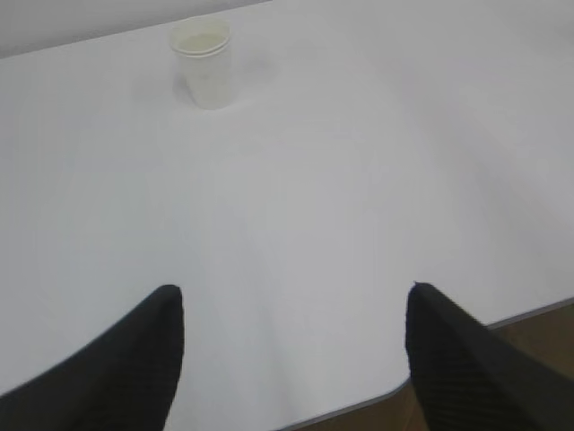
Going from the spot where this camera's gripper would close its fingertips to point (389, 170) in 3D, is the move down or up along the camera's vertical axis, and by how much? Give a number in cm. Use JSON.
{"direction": "up", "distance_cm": 6.7}

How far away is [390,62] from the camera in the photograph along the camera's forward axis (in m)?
0.571

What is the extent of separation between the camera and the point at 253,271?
1.304ft

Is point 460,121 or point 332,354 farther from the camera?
point 460,121

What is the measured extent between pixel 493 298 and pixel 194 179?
308 millimetres

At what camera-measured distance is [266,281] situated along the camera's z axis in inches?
15.35

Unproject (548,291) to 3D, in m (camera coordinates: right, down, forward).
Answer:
(0.213, 0.074, 0.363)

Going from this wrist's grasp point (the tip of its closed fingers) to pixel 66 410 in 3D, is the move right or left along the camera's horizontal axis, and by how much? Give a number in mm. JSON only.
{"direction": "left", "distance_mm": 35}

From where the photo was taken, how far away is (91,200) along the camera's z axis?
466mm

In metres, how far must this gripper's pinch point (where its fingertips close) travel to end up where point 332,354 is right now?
0.243

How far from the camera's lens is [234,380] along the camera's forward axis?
340mm

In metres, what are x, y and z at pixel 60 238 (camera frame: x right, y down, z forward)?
(-0.223, 0.037, 0.439)

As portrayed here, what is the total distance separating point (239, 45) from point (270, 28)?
0.058 meters

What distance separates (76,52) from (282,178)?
39.8cm

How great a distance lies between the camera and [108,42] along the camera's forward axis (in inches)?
25.76

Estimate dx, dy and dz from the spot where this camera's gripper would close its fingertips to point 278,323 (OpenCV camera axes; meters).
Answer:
(-0.010, 0.066, 0.245)

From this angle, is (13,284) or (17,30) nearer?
(13,284)

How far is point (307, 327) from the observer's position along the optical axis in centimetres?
36.1

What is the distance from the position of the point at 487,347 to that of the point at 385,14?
0.639 meters

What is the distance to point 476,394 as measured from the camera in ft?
0.261

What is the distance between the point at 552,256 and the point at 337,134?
24.1cm

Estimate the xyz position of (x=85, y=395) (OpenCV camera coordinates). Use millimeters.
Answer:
(-32, 31, 70)

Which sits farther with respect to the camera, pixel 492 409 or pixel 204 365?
pixel 204 365

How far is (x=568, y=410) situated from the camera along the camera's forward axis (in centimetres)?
6.4

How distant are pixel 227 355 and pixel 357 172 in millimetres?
222

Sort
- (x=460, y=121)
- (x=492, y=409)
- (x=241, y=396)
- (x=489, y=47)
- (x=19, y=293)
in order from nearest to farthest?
1. (x=492, y=409)
2. (x=241, y=396)
3. (x=19, y=293)
4. (x=460, y=121)
5. (x=489, y=47)

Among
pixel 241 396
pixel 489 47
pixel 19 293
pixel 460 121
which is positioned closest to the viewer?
pixel 241 396
